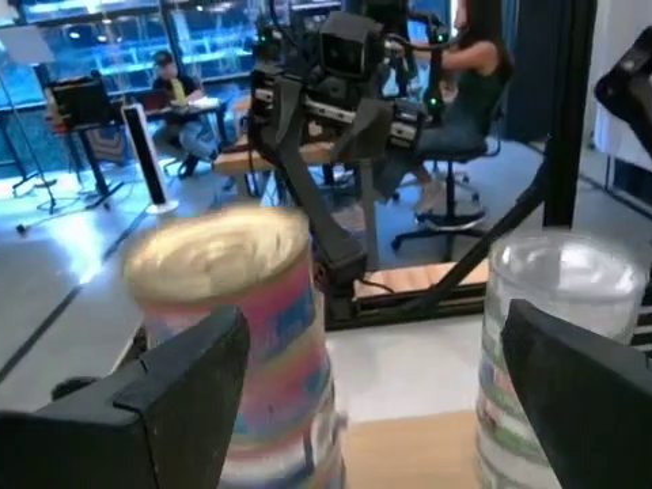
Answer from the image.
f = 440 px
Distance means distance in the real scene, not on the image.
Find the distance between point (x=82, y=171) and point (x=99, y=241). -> 5 ft
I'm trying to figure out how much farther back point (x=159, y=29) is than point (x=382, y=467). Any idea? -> 13 ft
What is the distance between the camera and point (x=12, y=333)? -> 9 ft
